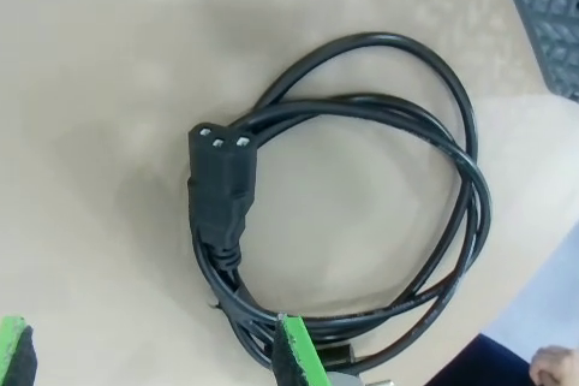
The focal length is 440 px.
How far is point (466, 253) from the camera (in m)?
0.22
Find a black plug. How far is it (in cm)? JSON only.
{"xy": [222, 153], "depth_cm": 13.8}
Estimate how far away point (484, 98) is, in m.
0.22
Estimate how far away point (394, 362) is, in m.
0.27
